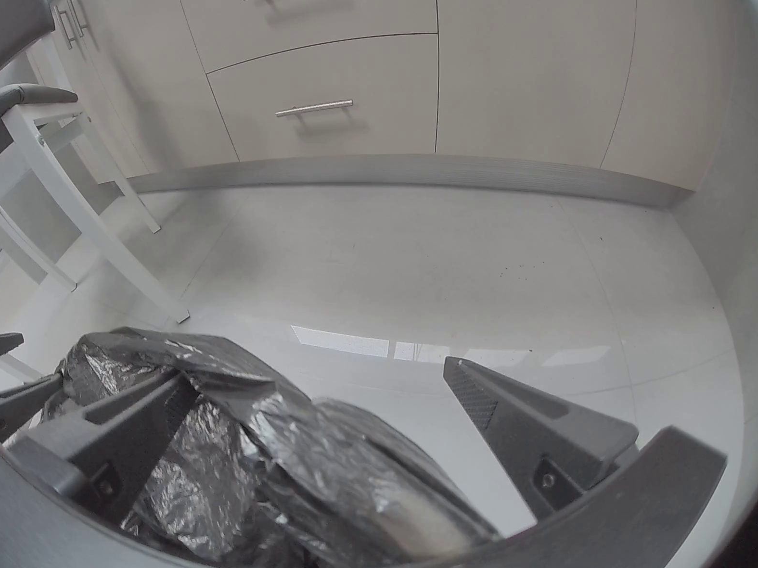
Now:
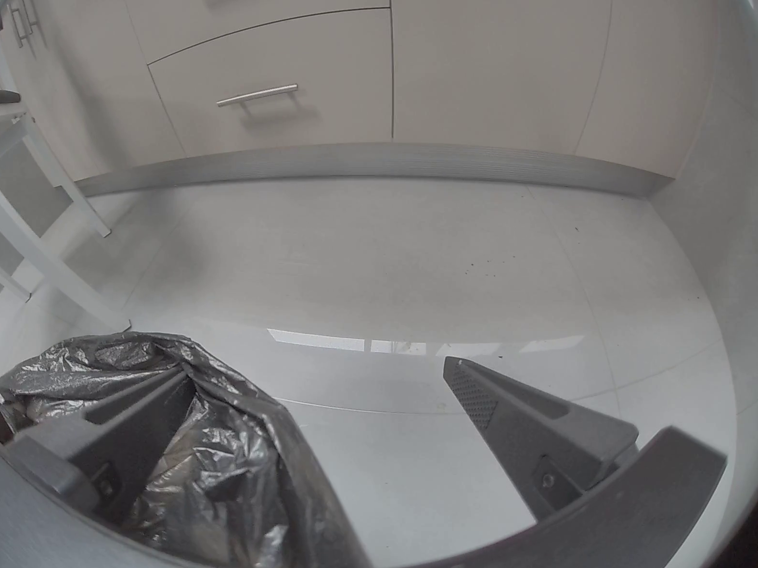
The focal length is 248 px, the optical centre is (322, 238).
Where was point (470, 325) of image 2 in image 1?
[503, 324]
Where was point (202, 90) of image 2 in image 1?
[260, 100]
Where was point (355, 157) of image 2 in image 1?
[399, 167]
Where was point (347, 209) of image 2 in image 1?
[391, 216]
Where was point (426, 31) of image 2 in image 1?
[471, 56]
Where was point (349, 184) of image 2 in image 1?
[392, 191]
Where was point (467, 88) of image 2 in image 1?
[506, 107]
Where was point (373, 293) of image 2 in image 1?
[418, 292]
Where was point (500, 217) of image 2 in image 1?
[532, 227]
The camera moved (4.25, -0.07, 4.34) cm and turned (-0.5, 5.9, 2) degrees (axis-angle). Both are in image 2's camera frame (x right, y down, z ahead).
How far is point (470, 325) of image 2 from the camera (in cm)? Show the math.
Same point in image 1: (503, 324)
Lens distortion: too large to triangulate
Estimated depth ~ 28.9 cm
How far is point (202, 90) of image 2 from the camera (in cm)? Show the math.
Same point in image 1: (260, 100)
Lens distortion: too large to triangulate
Estimated depth ~ 39.6 cm
